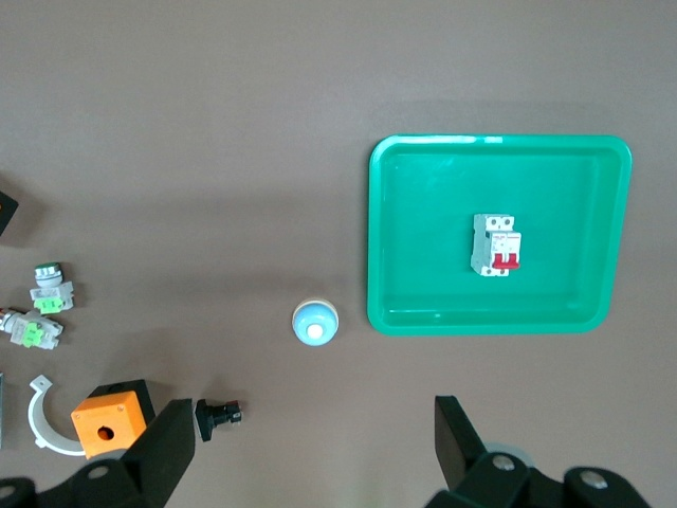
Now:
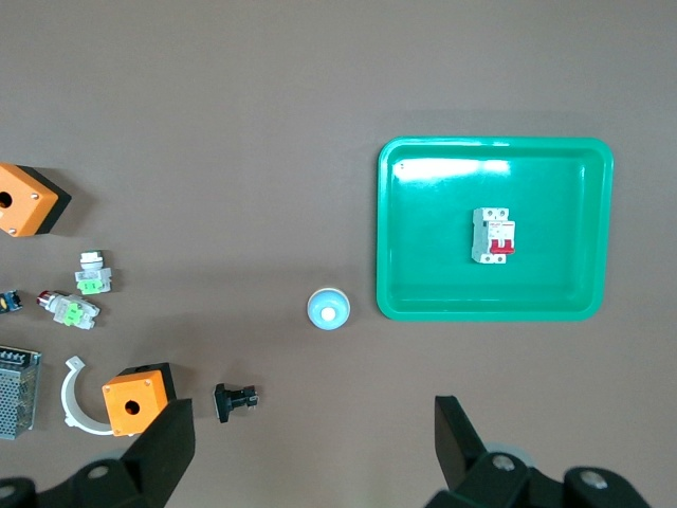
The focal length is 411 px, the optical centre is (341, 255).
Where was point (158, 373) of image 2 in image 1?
[132, 394]
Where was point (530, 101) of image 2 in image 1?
[543, 90]
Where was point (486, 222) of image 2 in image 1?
[489, 233]
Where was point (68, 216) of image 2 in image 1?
[16, 225]
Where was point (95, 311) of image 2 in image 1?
[58, 330]
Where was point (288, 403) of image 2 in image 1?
[274, 417]
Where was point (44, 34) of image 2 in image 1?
out of view
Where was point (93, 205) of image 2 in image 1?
[45, 212]
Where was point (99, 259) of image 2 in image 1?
[58, 274]
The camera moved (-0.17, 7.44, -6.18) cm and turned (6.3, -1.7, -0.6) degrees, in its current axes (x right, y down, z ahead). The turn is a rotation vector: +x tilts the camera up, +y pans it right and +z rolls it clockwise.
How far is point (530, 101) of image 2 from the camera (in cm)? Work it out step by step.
Match in image 1: (543, 90)
Lens distortion: small
Corrected for the turn = (543, 90) rotated by (-6.3, 1.7, 0.6) degrees = (552, 141)
Parallax in y = 141 - 101 = 40 px
Pixels from centre = 141 - 255 = -114 px
Depth = (focal length * move down - pixels from centre * move ahead) / parallax = (411 * 7.44 - (-114) * (-6.18)) / 40 = (3057.84 - 704.52) / 40 = 2353.32 / 40 = 58.8 cm
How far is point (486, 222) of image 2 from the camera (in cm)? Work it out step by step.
Match in image 1: (489, 233)
Lens distortion: small
Corrected for the turn = (489, 233) rotated by (-6.3, 1.7, 0.6) degrees = (503, 280)
Parallax in y = 280 - 222 = 58 px
Pixels from centre = 280 - 255 = 25 px
Depth = (focal length * move down - pixels from centre * move ahead) / parallax = (411 * 7.44 - 25 * (-6.18)) / 58 = (3057.84 - (-154.5)) / 58 = 3212.34 / 58 = 55.4 cm
